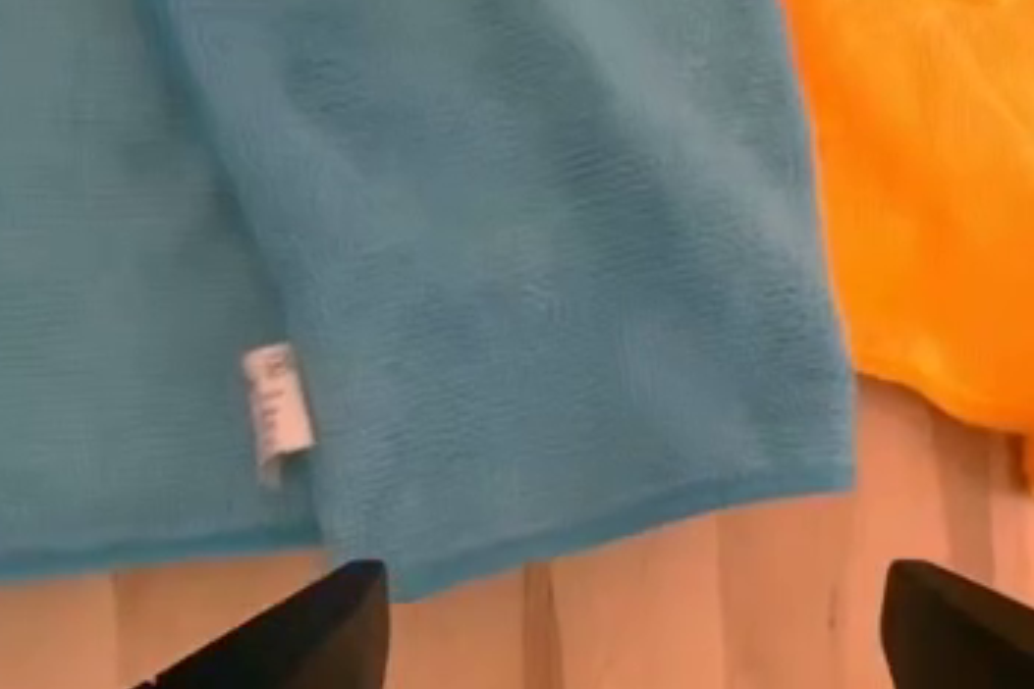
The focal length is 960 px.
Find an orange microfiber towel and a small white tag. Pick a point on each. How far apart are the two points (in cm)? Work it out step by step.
Orange microfiber towel: at (1029, 157), depth ≈ 25.3 cm
Small white tag: at (278, 401), depth ≈ 19.9 cm
Gap in the image plane ≈ 19.4 cm
Depth gap = 25.3 - 19.9 = 5.4 cm
Total distance = √(gap in the image plane² + depth gap²) = √(19.4² + 5.4²) = 20.1 cm
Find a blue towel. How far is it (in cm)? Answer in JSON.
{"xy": [69, 142], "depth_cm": 18.8}
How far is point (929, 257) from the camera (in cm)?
24.8
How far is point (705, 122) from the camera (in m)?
0.215
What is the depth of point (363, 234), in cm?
20.2
